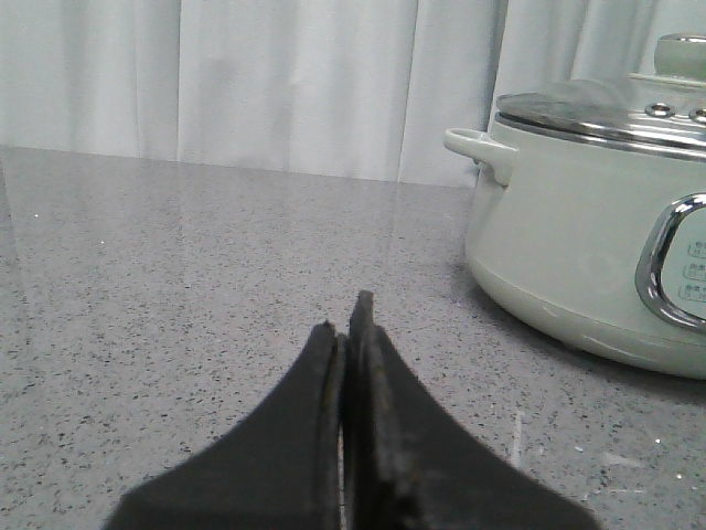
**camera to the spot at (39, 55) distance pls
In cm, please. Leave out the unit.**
72.4

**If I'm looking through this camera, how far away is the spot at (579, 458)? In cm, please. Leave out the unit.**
24.8

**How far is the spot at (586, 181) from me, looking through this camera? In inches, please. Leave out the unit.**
11.8

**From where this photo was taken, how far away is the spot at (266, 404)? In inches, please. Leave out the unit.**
3.3

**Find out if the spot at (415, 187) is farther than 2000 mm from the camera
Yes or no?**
no

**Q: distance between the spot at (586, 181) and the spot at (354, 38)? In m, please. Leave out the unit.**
0.502

